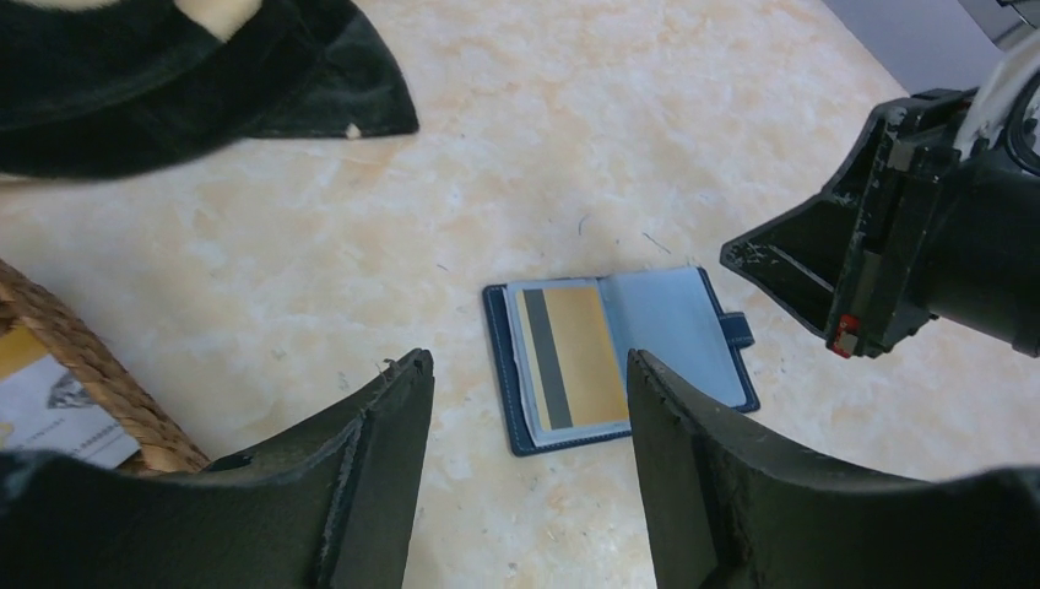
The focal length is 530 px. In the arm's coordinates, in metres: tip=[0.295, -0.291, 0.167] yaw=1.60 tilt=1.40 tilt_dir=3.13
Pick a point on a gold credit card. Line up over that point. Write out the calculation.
Gold credit card: pixel (575, 374)
Going straight down, the gripper lands at: (469, 474)
Offset right in the image ≈ 0.057 m
Offset up in the image ≈ 0.056 m
Image right, in the arm's axes = (cos(yaw), sin(yaw)) = (cos(1.60), sin(1.60)) = (-0.029, 1.000)
Image up, in the arm's axes = (-sin(yaw), cos(yaw)) = (-1.000, -0.029)
Move = offset right · image right + offset up · image up = 0.057 · (-0.029, 1.000) + 0.056 · (-1.000, -0.029) = (-0.058, 0.055) m
Goal = tip + move = (0.295, -0.291) + (-0.058, 0.055) = (0.237, -0.236) m
Length of the move = √((-0.058)² + 0.055²) = 0.080 m
Already lined up (within 0.02 m)? 0.080 ≥ 0.02, so no
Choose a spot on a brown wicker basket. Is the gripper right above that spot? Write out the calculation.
Brown wicker basket: pixel (31, 307)
Going straight down, the gripper lands at: (469, 474)
Offset right in the image ≈ -0.187 m
Offset up in the image ≈ 0.043 m
Image right, in the arm's axes = (cos(yaw), sin(yaw)) = (cos(1.60), sin(1.60)) = (-0.029, 1.000)
Image up, in the arm's axes = (-sin(yaw), cos(yaw)) = (-1.000, -0.029)
Move = offset right · image right + offset up · image up = -0.187 · (-0.029, 1.000) + 0.043 · (-1.000, -0.029) = (-0.038, -0.188) m
Goal = tip + move = (0.295, -0.291) + (-0.038, -0.188) = (0.257, -0.479) m
Length of the move = √((-0.038)² + (-0.188)²) = 0.192 m
Lined up (within 0.02 m)? 0.192 ≥ 0.02, so no
